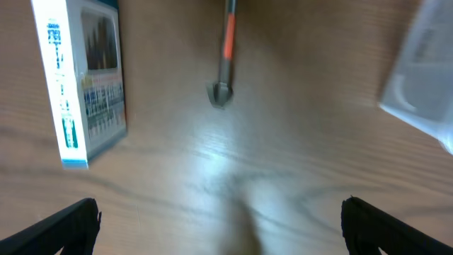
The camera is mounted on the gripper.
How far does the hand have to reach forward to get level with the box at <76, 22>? 4.3 in.
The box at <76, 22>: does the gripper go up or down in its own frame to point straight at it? Up.
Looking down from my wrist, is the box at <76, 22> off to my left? Yes.
